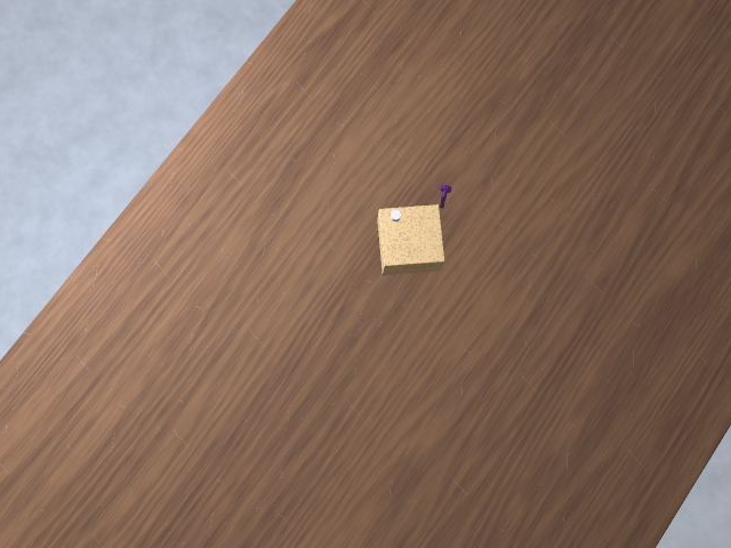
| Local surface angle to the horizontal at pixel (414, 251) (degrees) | 0 |
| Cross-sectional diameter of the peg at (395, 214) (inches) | 0.5 |
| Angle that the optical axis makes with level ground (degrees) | 76 |
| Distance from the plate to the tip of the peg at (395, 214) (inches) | 0.3 |
